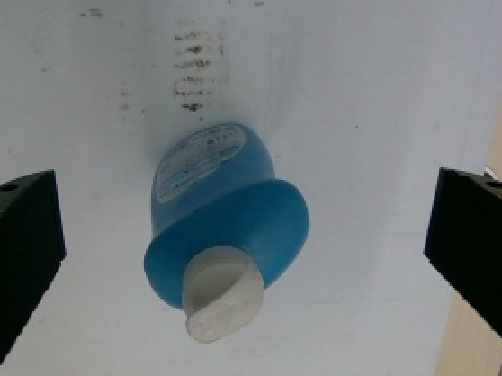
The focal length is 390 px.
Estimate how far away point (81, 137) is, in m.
0.325
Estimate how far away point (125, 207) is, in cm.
34.4
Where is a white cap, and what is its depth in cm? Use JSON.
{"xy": [224, 285], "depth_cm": 14.8}
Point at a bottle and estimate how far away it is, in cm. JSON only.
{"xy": [229, 213], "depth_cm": 17.4}
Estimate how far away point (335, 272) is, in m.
0.371
